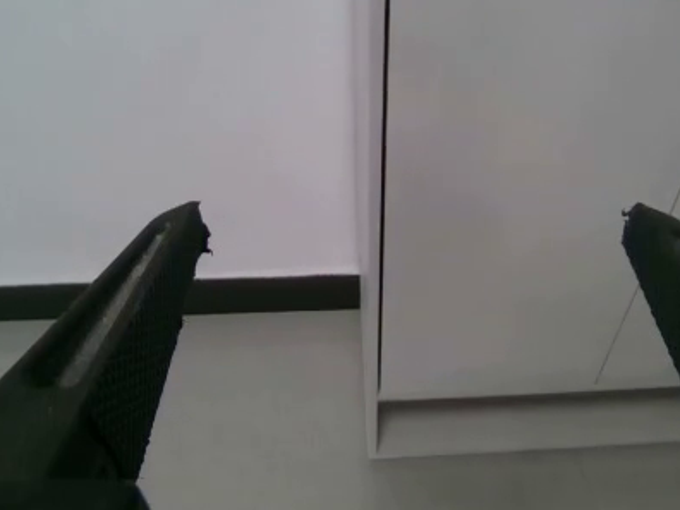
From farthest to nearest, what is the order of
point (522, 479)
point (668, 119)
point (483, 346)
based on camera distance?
point (522, 479) > point (483, 346) > point (668, 119)

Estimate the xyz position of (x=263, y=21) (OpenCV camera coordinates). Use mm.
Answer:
(-63, -194, 461)

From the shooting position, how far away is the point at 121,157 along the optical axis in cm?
53.7

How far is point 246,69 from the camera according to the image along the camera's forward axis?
48.6cm

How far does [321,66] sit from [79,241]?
31.6 cm

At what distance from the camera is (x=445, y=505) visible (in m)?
0.51

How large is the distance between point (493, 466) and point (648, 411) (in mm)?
178

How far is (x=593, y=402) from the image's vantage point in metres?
0.56

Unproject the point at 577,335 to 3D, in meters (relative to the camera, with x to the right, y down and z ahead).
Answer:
(0.187, 0.063, 0.431)

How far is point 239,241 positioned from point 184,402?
175mm

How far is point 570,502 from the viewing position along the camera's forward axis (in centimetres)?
51.4

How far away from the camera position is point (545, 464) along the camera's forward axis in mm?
538

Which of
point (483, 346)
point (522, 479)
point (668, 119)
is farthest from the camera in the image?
point (522, 479)

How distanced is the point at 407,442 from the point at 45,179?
1.417ft

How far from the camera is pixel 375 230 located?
35.4 cm

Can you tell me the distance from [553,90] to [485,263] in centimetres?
12.5

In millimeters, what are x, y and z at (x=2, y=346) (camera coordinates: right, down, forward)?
(-373, 100, 638)

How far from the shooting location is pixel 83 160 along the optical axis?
53.8 centimetres

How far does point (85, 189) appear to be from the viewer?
1.831 feet

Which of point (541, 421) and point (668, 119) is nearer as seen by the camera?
point (668, 119)

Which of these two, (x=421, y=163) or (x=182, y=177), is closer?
(x=421, y=163)

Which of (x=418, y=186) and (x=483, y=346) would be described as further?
(x=483, y=346)

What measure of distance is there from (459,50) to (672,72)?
0.396ft
